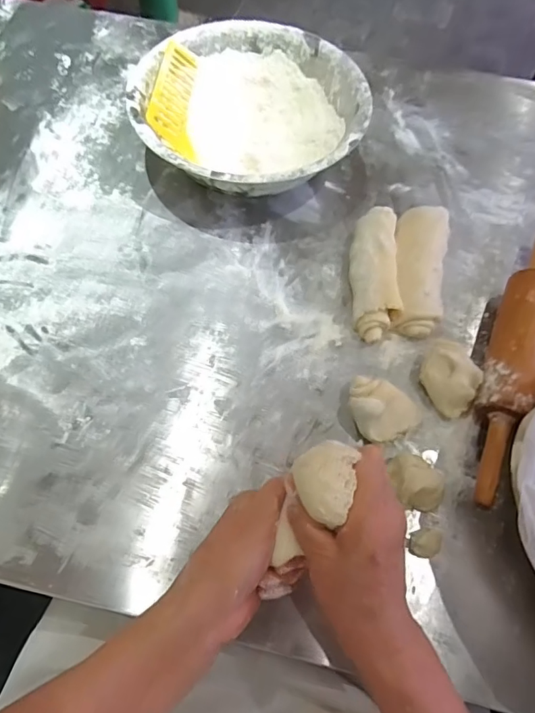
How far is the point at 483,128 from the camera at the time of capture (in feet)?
2.180

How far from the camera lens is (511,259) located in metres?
0.567

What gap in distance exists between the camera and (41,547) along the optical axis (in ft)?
1.378

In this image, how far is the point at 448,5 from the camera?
7.011ft

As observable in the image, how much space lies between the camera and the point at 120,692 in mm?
284

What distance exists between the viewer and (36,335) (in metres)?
0.509

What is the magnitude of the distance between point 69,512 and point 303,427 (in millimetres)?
232

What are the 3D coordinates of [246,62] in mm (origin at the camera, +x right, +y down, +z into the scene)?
(-28, -397, 642)

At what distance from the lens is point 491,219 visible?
0.594 meters

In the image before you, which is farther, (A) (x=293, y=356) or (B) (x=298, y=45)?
(B) (x=298, y=45)

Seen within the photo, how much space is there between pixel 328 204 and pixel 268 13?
2086 millimetres

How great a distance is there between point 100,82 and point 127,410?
510 millimetres

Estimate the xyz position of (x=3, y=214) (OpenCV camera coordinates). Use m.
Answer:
(-0.325, -0.175, 0.584)

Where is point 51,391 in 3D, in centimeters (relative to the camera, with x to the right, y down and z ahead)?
(-21.9, 3.6, 48.1)

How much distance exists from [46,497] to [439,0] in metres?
2.605

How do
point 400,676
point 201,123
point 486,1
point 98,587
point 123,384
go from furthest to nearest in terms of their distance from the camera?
point 486,1 > point 201,123 > point 123,384 > point 98,587 > point 400,676

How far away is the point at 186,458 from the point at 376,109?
55.1cm

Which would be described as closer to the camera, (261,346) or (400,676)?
(400,676)

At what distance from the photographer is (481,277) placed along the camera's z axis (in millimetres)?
555

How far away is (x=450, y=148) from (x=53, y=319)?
0.554 m

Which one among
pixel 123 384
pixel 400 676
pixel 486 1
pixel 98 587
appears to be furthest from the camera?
pixel 486 1

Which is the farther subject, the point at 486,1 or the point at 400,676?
the point at 486,1

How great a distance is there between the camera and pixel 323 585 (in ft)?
1.013
